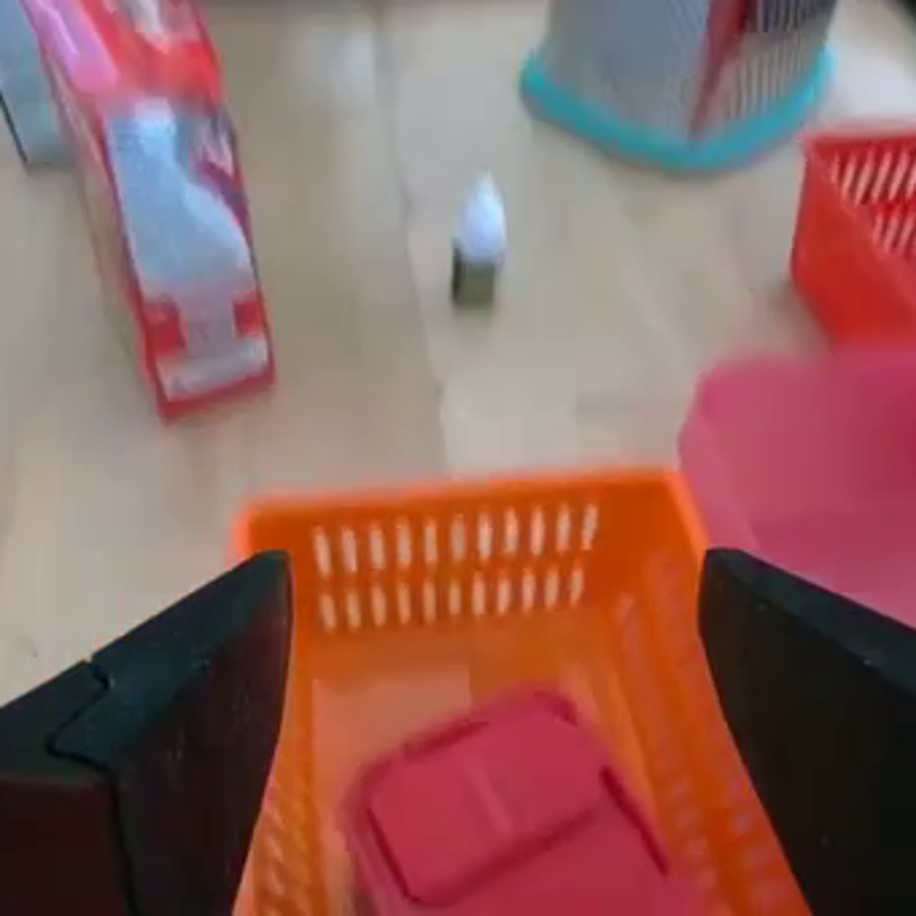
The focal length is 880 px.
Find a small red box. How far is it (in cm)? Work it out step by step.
Pixel: (510, 814)
Edge pixels: (346, 802), (634, 802)
Size in pixels = 634 - 346 = 288 px
True size: about 4.9 cm
Depth = focal length * true size / size in pixels = 880 * 4.9 / 288 = 15.0 cm
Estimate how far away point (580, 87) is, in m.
0.395
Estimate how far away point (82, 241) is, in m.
0.351
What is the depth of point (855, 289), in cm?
29.9
